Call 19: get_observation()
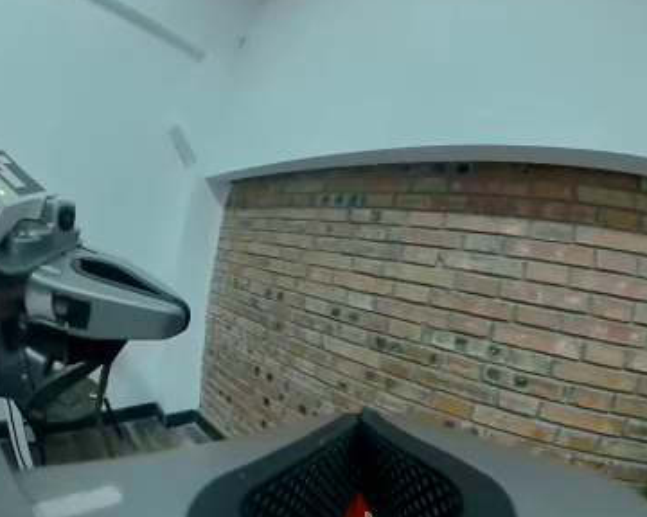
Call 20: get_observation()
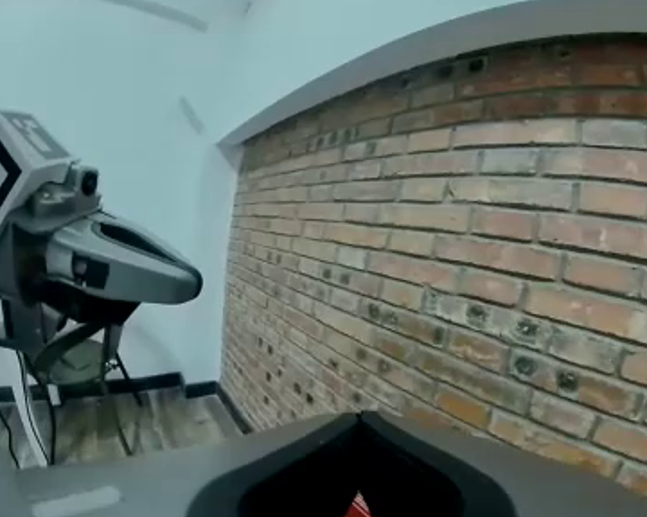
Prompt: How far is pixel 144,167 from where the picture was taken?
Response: 1287 mm

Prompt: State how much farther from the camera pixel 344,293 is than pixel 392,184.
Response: 95 mm

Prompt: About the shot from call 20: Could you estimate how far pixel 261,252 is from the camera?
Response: 1136 mm

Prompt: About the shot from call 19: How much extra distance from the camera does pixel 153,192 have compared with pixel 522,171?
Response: 698 mm

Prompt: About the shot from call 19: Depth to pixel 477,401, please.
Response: 600 mm

